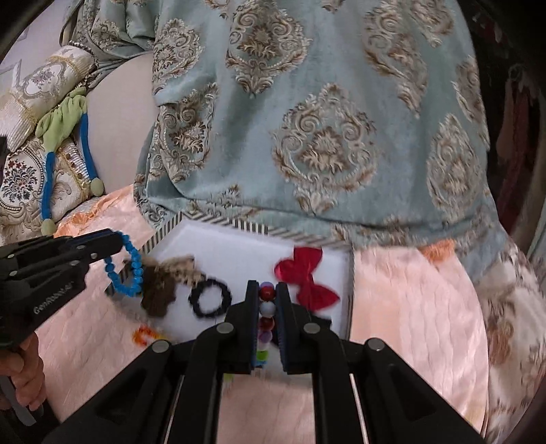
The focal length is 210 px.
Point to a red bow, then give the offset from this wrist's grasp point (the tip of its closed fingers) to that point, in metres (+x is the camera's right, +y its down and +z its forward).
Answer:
(307, 277), offset (0.061, 0.025, 0.158)

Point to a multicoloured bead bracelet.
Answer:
(266, 307)

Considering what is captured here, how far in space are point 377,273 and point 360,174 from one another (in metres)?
0.182

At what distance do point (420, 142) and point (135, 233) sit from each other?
0.613m

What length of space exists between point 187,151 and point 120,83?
0.409 m

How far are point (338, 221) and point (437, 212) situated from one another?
22.7 centimetres

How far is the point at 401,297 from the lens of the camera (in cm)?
27.1

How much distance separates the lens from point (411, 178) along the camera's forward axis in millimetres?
305

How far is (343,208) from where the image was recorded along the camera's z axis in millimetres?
374

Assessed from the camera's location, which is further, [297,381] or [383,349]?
[297,381]

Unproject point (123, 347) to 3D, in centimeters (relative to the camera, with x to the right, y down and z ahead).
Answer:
(-18.8, 15.3, 20.3)

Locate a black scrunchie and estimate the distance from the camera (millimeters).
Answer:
(209, 296), 284 millimeters

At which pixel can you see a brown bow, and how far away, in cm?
(160, 287), 27.5 cm

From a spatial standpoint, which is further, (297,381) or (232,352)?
(297,381)

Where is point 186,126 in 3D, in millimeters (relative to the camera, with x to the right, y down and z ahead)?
(-182, -251, 423)

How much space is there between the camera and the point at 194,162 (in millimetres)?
457

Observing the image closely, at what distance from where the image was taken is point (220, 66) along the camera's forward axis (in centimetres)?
36.0

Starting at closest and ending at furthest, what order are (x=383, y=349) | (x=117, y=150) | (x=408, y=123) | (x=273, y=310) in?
(x=383, y=349) < (x=273, y=310) < (x=408, y=123) < (x=117, y=150)

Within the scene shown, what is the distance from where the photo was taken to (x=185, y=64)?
0.359 meters

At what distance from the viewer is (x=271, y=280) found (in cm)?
30.7

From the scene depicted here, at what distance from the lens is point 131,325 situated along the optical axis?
232mm

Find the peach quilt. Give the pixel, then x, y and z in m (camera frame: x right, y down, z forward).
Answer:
[410,307], at (0.228, 0.116, 0.253)
